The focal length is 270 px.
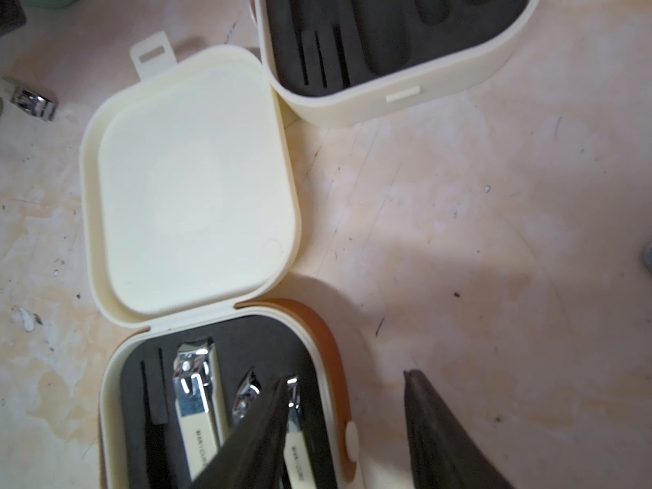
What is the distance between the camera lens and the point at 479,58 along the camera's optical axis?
0.323ft

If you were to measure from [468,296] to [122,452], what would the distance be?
0.16 meters

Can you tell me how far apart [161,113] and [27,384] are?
0.541 feet

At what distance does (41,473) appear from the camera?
0.16 metres

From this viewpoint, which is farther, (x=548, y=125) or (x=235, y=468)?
(x=548, y=125)

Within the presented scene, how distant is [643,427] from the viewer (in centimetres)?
8.8

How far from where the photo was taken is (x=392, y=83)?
10.5cm

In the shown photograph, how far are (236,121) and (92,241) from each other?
0.10 meters

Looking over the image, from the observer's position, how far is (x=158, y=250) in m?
0.14

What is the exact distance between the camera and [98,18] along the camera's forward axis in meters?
0.18

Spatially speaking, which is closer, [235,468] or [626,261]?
[235,468]

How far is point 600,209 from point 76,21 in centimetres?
30.3

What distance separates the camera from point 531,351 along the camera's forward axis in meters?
0.10

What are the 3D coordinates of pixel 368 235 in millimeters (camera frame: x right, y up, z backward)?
(19, 4, -120)

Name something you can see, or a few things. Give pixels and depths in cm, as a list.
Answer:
- filled cream case [199, 203]: 13.5 cm
- stowed clippers [194, 394]: 11.7 cm

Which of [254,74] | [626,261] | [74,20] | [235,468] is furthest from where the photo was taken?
[74,20]

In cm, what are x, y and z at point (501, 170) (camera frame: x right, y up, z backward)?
(7.1, 2.8, -10.7)

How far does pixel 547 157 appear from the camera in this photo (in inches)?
4.04
